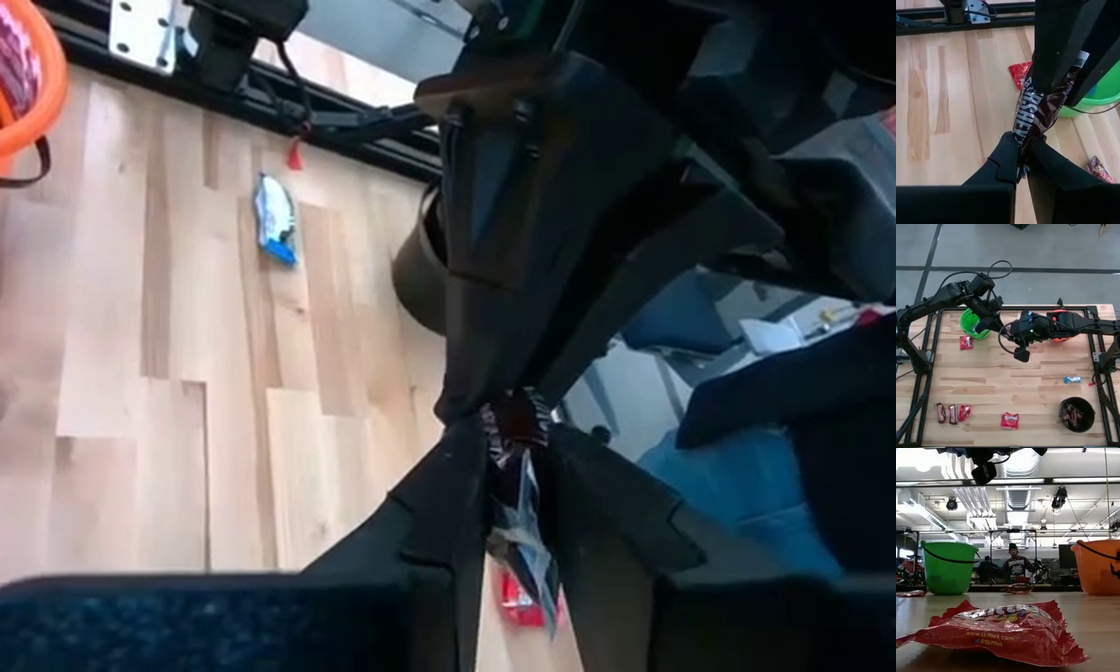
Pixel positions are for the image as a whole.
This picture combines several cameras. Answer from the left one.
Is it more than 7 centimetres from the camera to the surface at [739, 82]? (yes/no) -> yes
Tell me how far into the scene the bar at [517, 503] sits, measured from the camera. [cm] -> around 9.2 centimetres
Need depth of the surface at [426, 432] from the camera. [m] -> around 0.526 metres
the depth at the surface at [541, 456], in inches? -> around 4.1 inches
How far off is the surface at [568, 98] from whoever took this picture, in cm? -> around 10.2 centimetres
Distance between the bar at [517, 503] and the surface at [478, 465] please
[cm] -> around 1.2 centimetres
